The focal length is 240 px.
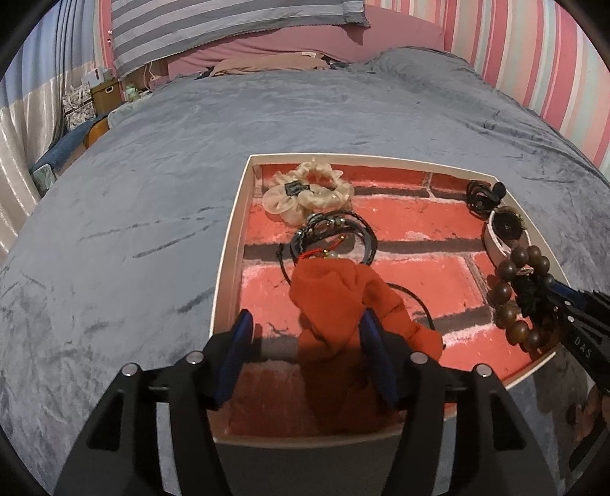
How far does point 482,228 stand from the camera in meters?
0.22

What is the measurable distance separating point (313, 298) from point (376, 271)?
9.3 centimetres

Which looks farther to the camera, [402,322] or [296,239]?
[296,239]

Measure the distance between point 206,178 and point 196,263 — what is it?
0.439 ft

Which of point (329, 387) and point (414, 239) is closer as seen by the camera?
point (329, 387)

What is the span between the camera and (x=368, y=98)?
21.71 inches

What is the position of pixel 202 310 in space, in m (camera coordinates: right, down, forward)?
(-0.073, 0.042, 0.150)

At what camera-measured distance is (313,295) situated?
99 millimetres

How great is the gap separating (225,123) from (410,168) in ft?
1.16

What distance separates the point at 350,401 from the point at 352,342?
1.19 inches

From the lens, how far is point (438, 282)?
0.17 m

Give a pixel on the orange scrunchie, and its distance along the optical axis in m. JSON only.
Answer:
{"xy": [336, 305], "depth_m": 0.098}

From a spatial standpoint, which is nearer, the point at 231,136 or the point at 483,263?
the point at 483,263

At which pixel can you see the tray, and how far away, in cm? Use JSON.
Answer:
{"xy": [233, 229], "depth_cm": 16.0}

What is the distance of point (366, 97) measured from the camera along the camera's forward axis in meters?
0.56

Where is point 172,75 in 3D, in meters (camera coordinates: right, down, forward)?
(-0.908, -1.188, 1.072)

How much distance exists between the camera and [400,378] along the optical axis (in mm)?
64

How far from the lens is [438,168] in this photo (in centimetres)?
24.2

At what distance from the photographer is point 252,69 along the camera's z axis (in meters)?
0.94

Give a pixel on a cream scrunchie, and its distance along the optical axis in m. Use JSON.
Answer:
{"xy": [309, 190], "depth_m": 0.197}

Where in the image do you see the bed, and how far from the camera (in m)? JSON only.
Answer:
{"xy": [153, 190], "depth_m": 0.247}
